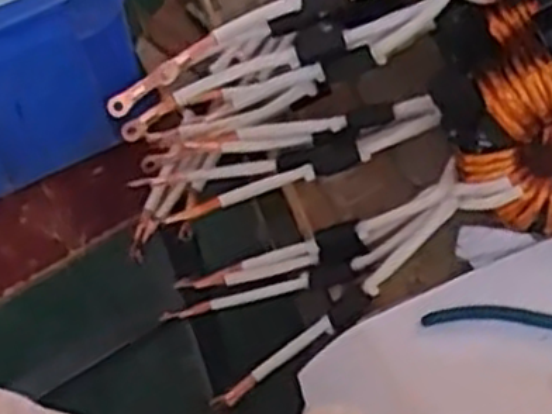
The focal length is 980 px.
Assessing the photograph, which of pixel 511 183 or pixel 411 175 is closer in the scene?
pixel 511 183

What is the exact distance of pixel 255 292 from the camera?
0.666 meters

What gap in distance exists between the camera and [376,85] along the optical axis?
27.26 inches

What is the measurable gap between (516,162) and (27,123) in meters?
0.370

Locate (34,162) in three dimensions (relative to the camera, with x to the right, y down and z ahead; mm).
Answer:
(-193, -36, 784)

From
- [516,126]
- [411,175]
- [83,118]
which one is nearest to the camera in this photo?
[516,126]

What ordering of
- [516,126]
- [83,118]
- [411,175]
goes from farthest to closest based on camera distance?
[83,118] → [411,175] → [516,126]

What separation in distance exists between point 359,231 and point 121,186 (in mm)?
265

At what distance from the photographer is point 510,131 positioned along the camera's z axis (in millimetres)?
594

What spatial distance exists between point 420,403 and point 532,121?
0.185 meters

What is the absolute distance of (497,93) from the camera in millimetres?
585

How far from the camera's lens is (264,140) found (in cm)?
64.3

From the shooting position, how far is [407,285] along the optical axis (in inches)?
24.95

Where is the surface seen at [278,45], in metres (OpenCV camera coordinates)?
(0.001, -0.100, 0.607)

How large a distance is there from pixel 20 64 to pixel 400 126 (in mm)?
270

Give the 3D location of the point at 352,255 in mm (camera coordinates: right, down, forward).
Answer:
(50, 32, 640)

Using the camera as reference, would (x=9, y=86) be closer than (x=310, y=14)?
No

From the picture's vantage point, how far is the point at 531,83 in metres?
0.580

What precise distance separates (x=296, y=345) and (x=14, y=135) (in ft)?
0.918

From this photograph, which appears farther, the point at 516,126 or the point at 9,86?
the point at 9,86

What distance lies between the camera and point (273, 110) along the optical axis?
2.184 ft

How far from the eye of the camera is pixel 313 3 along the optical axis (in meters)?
0.595

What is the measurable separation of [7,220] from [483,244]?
1.251 ft
